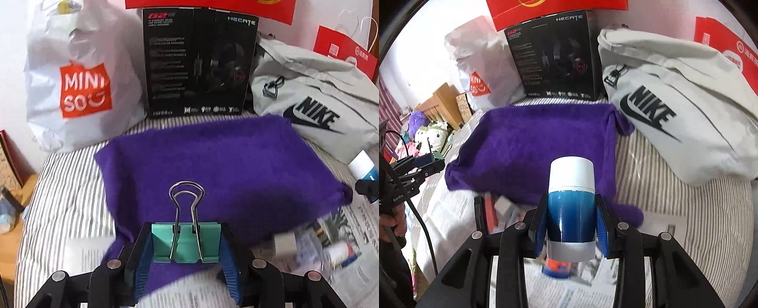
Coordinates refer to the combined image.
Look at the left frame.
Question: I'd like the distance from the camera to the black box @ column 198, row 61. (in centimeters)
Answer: roughly 32.8cm

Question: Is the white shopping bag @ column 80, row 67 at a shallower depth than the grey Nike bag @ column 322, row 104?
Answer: yes

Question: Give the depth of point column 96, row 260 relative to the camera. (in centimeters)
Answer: roughly 18.0cm

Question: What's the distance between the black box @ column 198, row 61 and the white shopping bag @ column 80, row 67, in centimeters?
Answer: roughly 20.7cm

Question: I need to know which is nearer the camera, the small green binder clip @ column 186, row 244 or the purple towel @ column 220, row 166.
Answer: the small green binder clip

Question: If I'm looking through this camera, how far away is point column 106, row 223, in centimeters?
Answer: roughly 22.3cm

